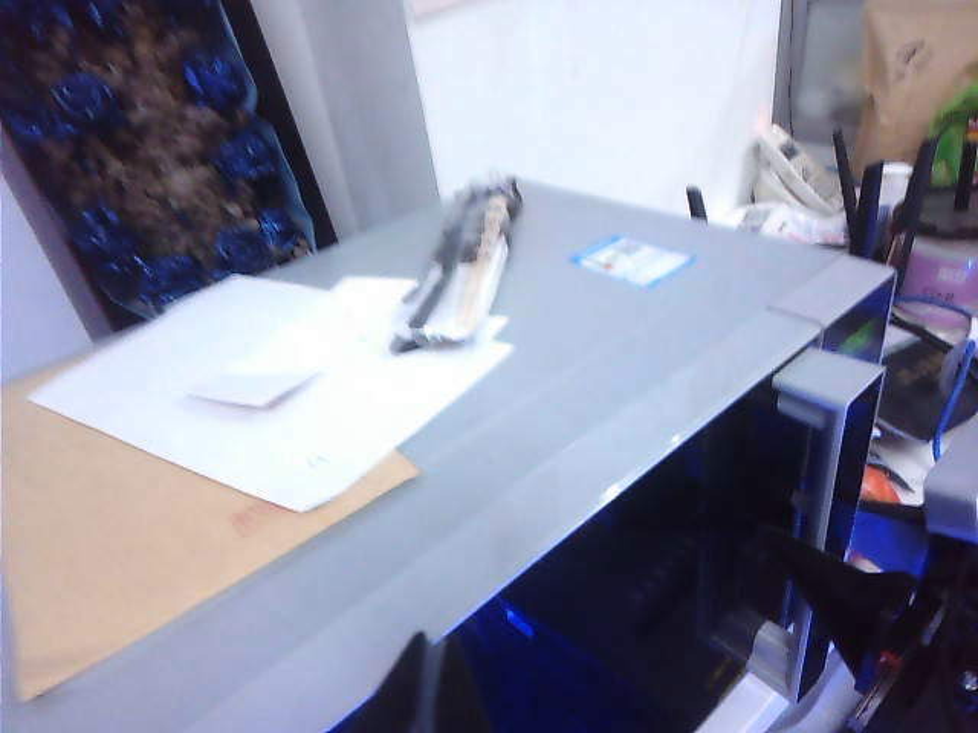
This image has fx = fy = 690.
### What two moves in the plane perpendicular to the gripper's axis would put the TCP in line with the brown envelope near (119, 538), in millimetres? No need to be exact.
left by 139, then down by 108

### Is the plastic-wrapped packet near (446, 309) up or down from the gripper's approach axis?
down

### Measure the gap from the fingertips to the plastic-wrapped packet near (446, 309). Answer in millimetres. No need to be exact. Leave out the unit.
294

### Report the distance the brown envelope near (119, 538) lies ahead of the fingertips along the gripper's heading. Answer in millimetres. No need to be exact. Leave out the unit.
137

